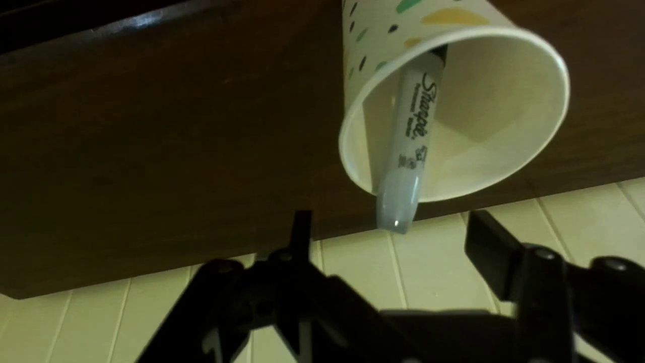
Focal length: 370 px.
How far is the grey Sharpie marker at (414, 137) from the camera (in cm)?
16.6
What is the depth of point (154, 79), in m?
0.240
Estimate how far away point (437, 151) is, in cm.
18.9
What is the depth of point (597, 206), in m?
0.381
